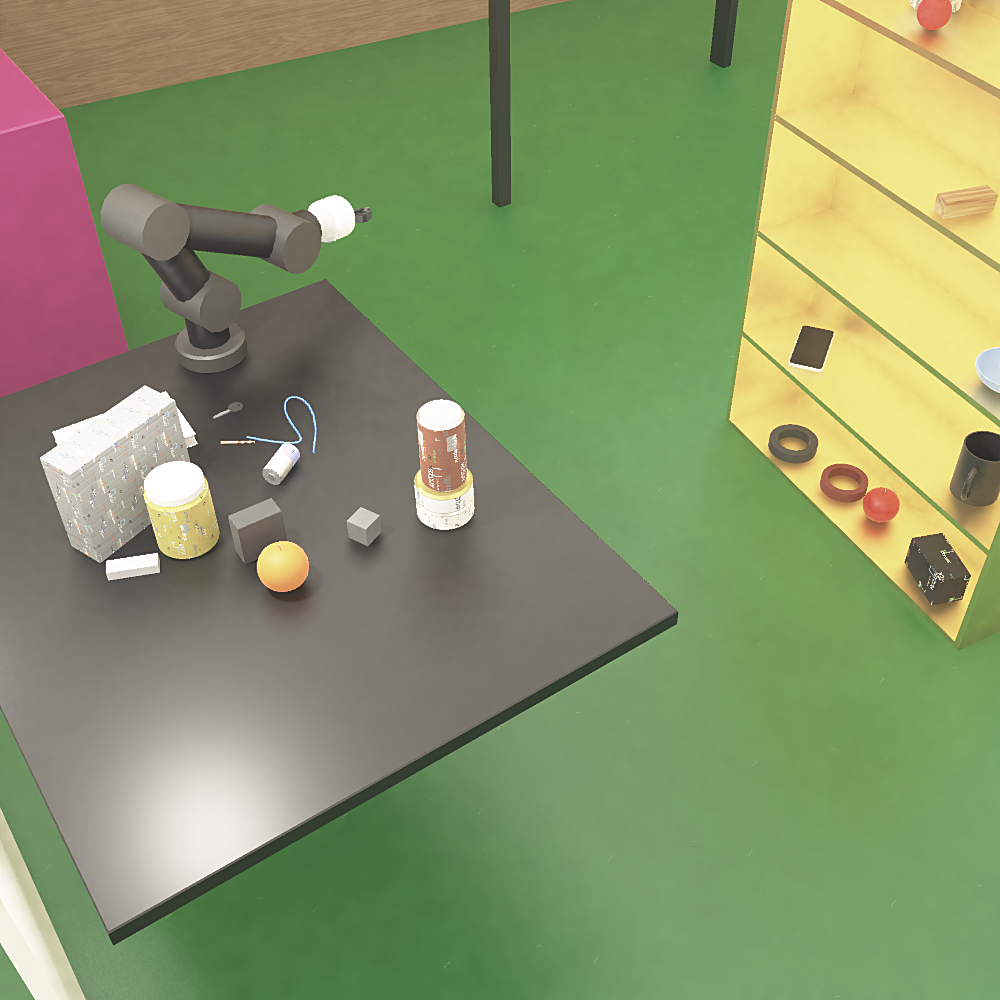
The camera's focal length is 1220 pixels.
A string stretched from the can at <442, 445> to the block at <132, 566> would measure 1.5 ft.
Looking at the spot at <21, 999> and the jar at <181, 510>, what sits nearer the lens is the jar at <181, 510>.
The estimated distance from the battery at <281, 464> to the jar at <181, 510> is 0.7 ft.
